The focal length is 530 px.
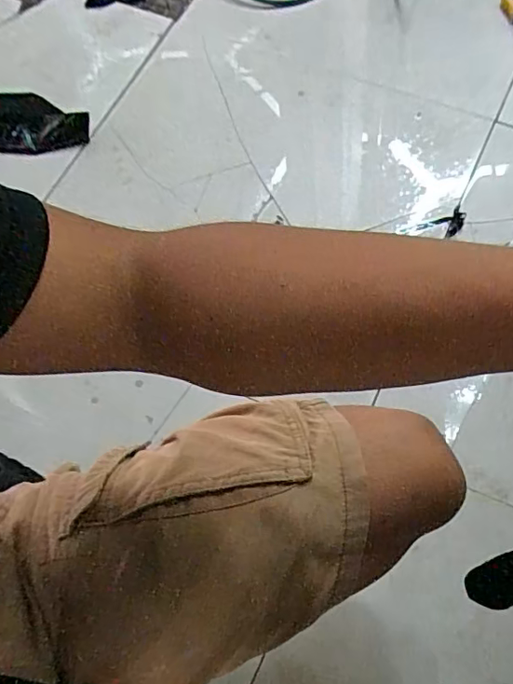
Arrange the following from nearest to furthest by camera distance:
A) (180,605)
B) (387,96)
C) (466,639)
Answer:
1. (180,605)
2. (466,639)
3. (387,96)

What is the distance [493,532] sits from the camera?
0.596m

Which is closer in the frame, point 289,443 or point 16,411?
point 289,443

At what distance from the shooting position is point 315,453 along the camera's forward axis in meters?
0.361

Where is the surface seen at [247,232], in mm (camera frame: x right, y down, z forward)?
(-2, -44, 236)

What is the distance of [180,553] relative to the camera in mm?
340

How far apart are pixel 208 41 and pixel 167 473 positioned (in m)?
0.848

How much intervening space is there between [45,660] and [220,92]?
898mm

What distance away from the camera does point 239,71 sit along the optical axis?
96.6 centimetres

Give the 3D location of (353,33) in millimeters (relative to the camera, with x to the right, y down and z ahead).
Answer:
(175, -519, 988)

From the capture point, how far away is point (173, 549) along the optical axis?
34.0 centimetres

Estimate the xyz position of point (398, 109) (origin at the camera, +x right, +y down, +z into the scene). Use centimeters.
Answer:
(24.0, -37.1, 91.1)

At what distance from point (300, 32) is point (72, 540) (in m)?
0.941

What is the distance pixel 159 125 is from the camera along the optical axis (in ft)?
3.171

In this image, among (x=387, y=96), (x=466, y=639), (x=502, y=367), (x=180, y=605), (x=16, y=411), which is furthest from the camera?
(x=387, y=96)

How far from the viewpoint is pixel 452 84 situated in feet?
3.007

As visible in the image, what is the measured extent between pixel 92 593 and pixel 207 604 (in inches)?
2.86

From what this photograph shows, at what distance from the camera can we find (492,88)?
94.0 centimetres

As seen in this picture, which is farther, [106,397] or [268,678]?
[106,397]

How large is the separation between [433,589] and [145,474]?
0.411m

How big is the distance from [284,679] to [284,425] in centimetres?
38.8

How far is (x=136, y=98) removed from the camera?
0.972m

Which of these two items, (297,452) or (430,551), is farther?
(430,551)
